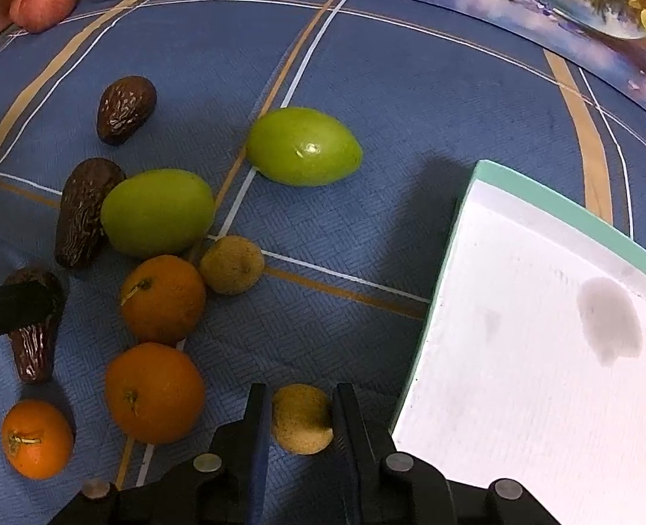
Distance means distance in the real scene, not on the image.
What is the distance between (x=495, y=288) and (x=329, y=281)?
7.8cm

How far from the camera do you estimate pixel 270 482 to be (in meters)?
0.121

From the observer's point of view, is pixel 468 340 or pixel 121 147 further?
pixel 121 147

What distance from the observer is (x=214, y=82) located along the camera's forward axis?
20.4 cm

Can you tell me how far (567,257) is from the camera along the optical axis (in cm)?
16.5

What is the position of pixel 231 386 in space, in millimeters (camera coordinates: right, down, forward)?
(-36, 49, 136)

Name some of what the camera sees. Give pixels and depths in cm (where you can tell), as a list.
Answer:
- red apple [43,4]
- blue plaid tablecloth [388,92]: 20.3 cm

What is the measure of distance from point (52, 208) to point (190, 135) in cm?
9.2

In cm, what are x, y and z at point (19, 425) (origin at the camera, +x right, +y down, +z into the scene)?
(-12.2, 6.2, 9.6)

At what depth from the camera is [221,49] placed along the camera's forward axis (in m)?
0.219

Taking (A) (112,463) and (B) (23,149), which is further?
(B) (23,149)

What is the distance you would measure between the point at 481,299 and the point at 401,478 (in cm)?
10.4

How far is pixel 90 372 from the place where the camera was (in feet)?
0.435

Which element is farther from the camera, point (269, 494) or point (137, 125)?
point (137, 125)

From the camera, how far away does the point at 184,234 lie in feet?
0.458

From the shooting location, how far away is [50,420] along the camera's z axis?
107 mm

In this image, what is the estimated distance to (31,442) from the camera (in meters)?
0.093

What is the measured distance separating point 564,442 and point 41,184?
32.3 cm
